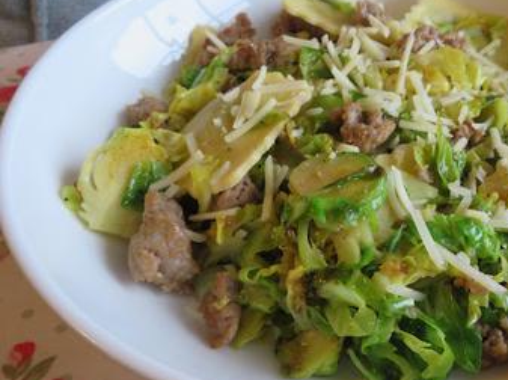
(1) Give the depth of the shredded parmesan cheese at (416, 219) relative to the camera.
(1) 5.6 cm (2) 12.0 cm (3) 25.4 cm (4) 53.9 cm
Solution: 3
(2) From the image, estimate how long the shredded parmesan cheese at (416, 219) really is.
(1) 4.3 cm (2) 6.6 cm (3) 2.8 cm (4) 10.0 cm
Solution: 3
